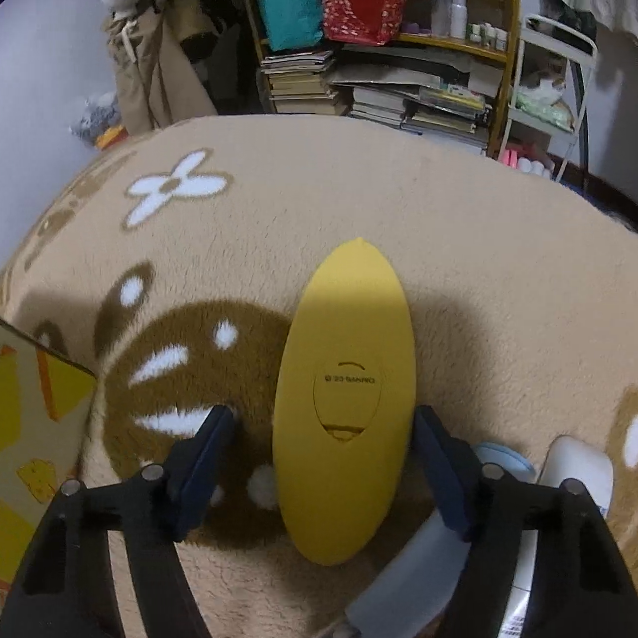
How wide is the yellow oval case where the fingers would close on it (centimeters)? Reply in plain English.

That'd be about 5.1 cm.

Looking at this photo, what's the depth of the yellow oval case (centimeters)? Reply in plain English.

Close to 11.2 cm.

